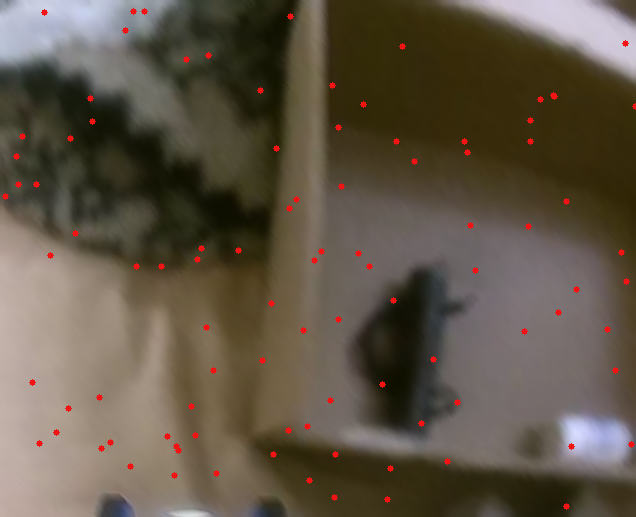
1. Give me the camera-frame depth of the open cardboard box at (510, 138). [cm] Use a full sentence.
Measured from the camera, the open cardboard box at (510, 138) is 29.7 centimetres away.
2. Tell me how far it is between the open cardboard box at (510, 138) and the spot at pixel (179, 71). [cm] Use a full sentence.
The spot at pixel (179, 71) lies at a distance from the open cardboard box at (510, 138) of about 18.1 centimetres.
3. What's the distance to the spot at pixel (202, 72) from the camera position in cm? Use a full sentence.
The z-distance from the camera to the spot at pixel (202, 72) is 25.1 centimetres.
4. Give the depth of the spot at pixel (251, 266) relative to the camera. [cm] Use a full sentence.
From the lens, the spot at pixel (251, 266) is about 27.6 centimetres away.
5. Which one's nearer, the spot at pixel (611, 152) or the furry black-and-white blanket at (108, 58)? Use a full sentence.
Checking the spot at pixel (611, 152) against the furry black-and-white blanket at (108, 58), the one with less depth is the furry black-and-white blanket at (108, 58).
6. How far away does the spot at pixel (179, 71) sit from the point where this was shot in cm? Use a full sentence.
From where the picture was taken, the spot at pixel (179, 71) is about 25.0 centimetres away.
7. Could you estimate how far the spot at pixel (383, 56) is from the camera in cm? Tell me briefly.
The depth of the spot at pixel (383, 56) is 24.9 centimetres.
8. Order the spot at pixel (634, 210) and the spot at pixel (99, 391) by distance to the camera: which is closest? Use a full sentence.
Between the spot at pixel (634, 210) and the spot at pixel (99, 391), the one more in the foreground is the spot at pixel (99, 391).
